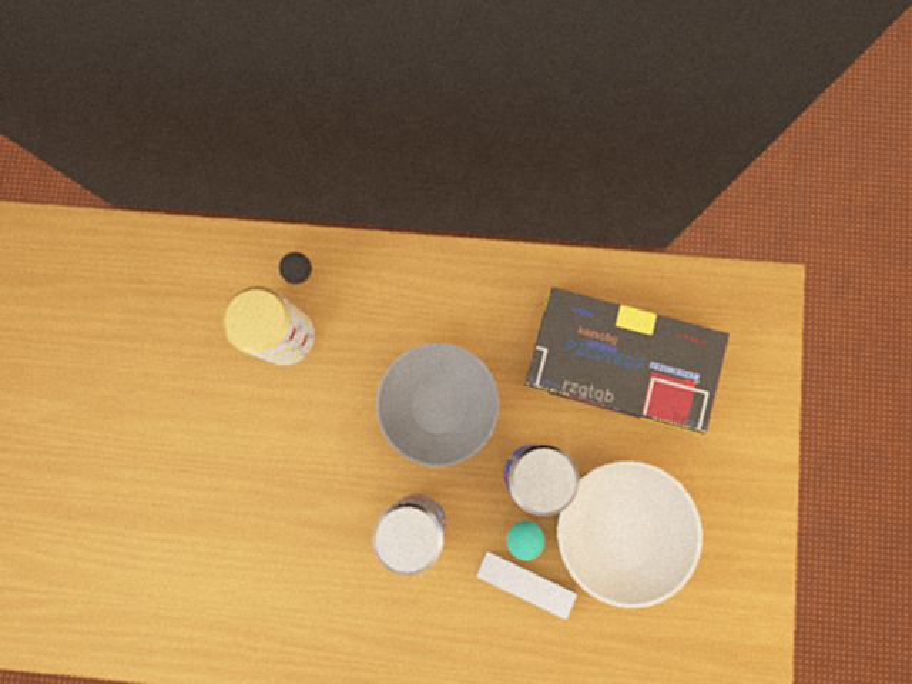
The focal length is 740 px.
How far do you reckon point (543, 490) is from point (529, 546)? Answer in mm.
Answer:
about 104 mm
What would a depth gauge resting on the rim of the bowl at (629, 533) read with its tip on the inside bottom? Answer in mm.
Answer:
about 39 mm
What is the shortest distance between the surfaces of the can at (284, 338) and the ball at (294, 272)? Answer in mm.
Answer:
about 25 mm
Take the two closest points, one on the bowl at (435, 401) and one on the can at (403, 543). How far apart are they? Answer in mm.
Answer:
about 33 mm
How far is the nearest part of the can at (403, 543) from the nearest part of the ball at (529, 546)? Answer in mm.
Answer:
about 65 mm
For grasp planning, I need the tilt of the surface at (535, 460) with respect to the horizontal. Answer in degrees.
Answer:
about 1°
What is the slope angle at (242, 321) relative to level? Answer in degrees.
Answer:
about 0°
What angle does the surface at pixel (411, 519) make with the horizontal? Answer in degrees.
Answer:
about 0°
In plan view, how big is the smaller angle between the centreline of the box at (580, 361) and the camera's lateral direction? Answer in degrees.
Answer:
about 15°
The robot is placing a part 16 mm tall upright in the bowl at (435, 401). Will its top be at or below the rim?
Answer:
yes
